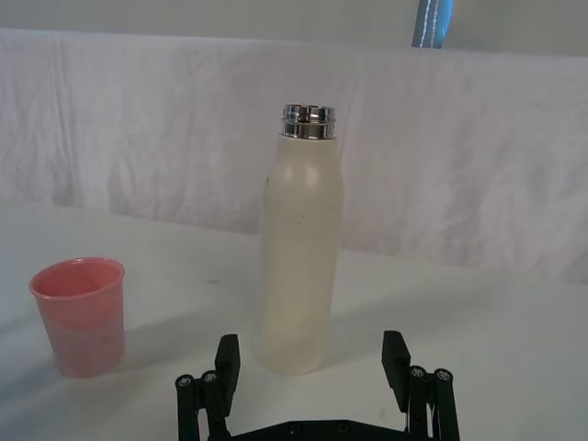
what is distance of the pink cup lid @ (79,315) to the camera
About 27.3 centimeters.
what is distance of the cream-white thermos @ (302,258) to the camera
About 27.9 centimeters.
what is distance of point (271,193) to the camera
About 27.1 centimeters.
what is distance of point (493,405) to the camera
About 30.0 centimeters.
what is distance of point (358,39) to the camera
About 76.3 centimeters.
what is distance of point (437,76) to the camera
About 53.0 centimeters.
